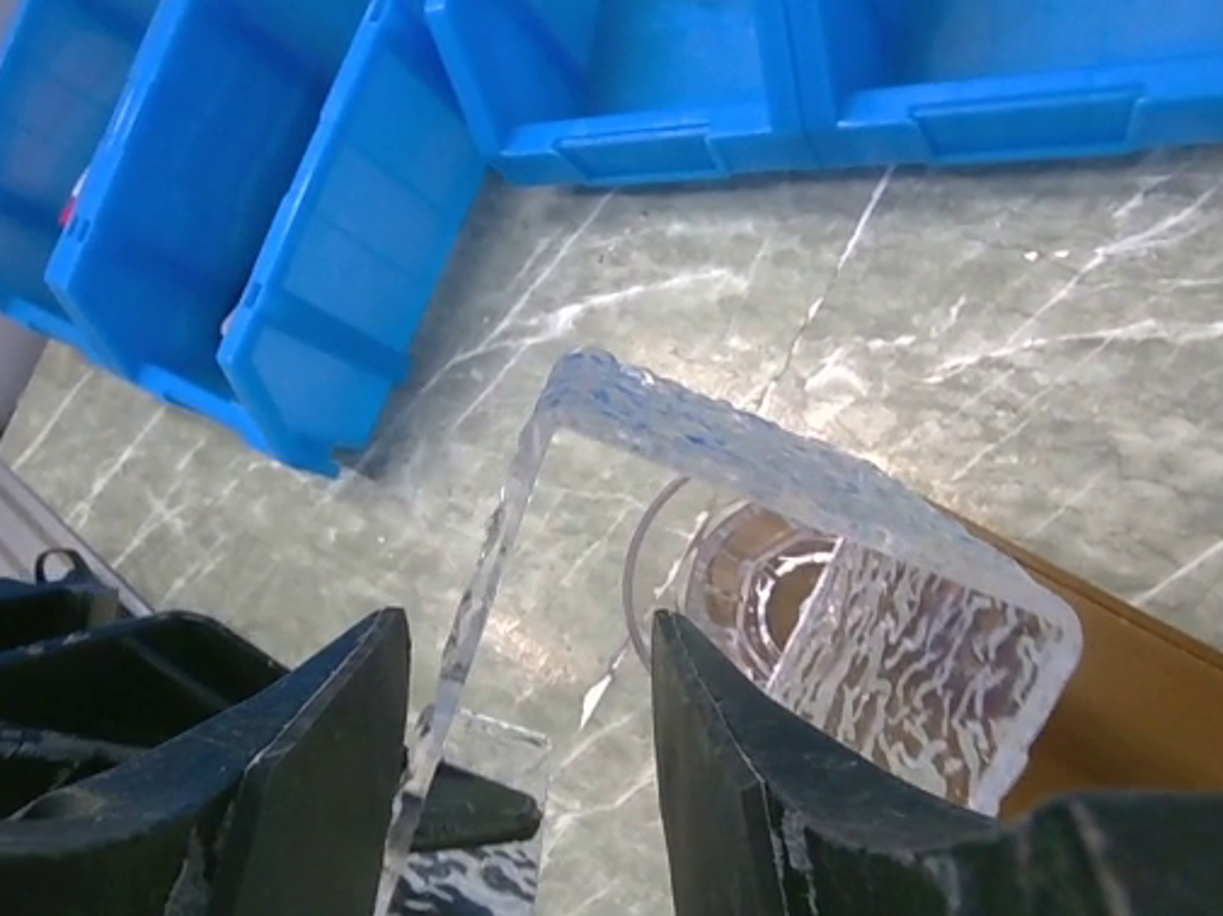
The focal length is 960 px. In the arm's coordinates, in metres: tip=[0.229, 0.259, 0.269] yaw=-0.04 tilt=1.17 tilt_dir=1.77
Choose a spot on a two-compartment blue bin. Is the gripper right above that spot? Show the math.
Two-compartment blue bin: at (335, 136)
Spot straight below the gripper: (886, 694)
Gap right in the picture: about -0.190 m
Gap up in the picture: about 0.238 m
Picture right, in the arm's axes = (cos(yaw), sin(yaw)) = (cos(-0.04), sin(-0.04)) = (0.999, -0.040)
Picture up, in the arm's axes = (-sin(yaw), cos(yaw)) = (0.040, 0.999)
Move = gap right * picture right + gap up * picture up = -0.190 * (0.999, -0.040) + 0.238 * (0.040, 0.999) = (-0.180, 0.245) m
Target = tip + move = (0.229, 0.259) + (-0.180, 0.245) = (0.049, 0.504) m
Distance to move = sqrt((-0.180)^2 + 0.245^2) = 0.304 m
Lined up (within 0.02 m)? 0.304 >= 0.02, so no
